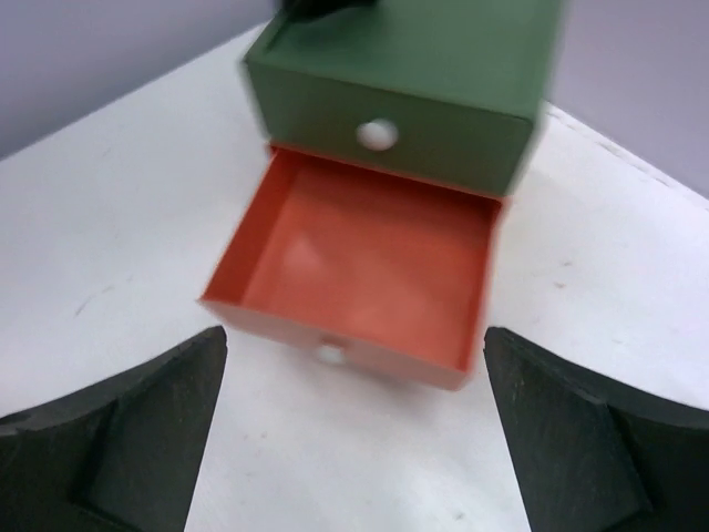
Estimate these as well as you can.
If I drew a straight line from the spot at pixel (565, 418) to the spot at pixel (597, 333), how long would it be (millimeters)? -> Around 360 mm, point to point.
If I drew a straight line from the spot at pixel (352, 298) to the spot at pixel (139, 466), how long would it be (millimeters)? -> Around 260 mm, point to point.
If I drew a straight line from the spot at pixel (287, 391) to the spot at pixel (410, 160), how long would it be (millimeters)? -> Around 227 mm, point to point.
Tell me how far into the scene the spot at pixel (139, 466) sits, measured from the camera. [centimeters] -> 9.0 cm from the camera.
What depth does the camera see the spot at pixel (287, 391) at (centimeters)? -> 38.7 cm, roughly.
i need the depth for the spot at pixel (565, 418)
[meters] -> That's 0.093 m.
